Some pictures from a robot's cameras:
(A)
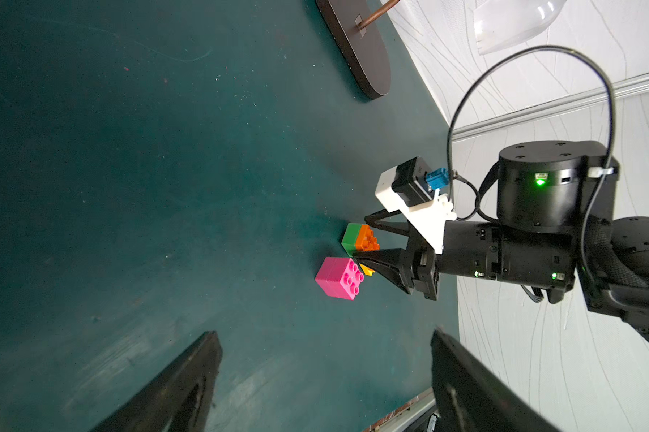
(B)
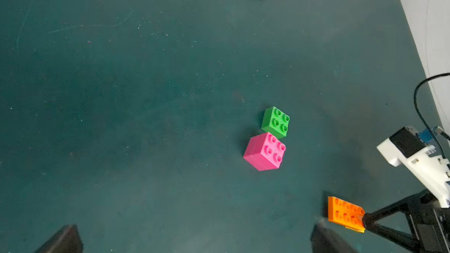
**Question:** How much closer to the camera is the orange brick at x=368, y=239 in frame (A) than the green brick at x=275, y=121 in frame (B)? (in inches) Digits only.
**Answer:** 2.1

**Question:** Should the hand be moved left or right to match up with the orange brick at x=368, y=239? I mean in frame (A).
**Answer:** right

